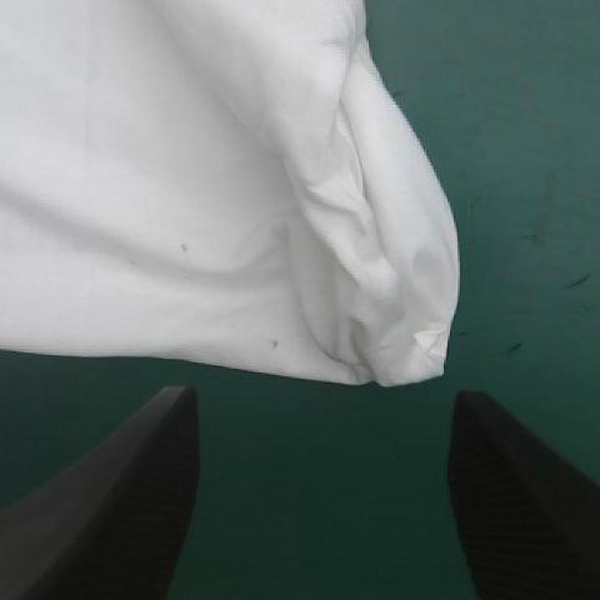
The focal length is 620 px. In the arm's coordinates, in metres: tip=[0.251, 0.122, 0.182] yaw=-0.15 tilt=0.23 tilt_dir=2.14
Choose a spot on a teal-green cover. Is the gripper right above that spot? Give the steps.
Teal-green cover: pixel (319, 500)
Spot straight below the gripper: (364, 305)
Offset right in the picture ≈ -0.015 m
Offset up in the picture ≈ -0.079 m
Picture right, in the arm's axes = (cos(yaw), sin(yaw)) = (cos(-0.15), sin(-0.15)) = (0.989, -0.149)
Picture up, in the arm's axes = (-sin(yaw), cos(yaw)) = (0.149, 0.989)
Move = offset right × picture right + offset up × picture up = -0.015 × (0.989, -0.149) + (-0.079) × (0.149, 0.989) = (-0.027, -0.076) m
New position = tip + move = (0.251, 0.122) + (-0.027, -0.076) = (0.224, 0.046) m
Distance to move = √((-0.027)² + (-0.076)²) = 0.081 m
Lined up (within 0.02 m)? 0.081 ≥ 0.02, so no
